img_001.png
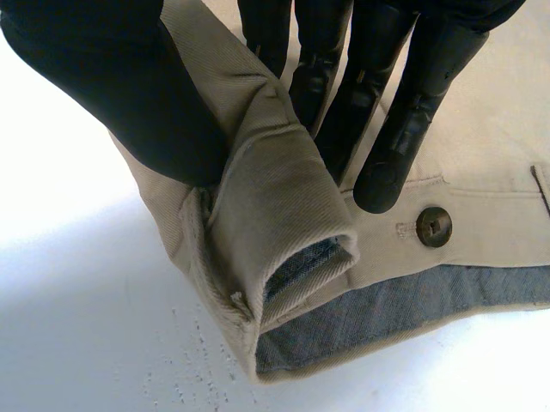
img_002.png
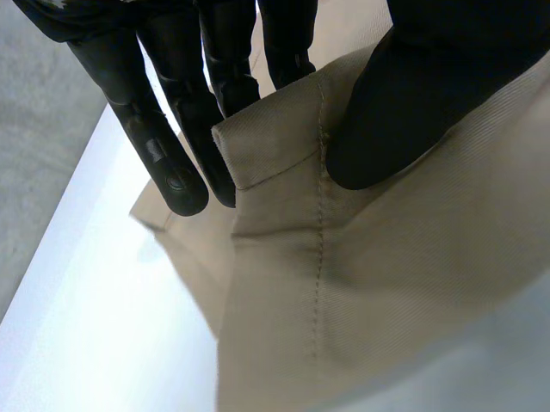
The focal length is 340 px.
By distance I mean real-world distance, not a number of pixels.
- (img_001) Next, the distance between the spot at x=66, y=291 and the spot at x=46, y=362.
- approximately 1.1 inches
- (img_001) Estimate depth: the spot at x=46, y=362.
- approximately 5.1 inches
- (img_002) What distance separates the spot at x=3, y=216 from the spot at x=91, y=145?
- approximately 5.7 inches
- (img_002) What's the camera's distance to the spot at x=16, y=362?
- approximately 13.9 inches
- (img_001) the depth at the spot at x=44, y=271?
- approximately 5.4 inches
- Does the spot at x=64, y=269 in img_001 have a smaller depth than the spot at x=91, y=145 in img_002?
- yep
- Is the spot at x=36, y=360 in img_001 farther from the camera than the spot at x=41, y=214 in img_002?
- nope
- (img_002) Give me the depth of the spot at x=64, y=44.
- approximately 19.7 inches
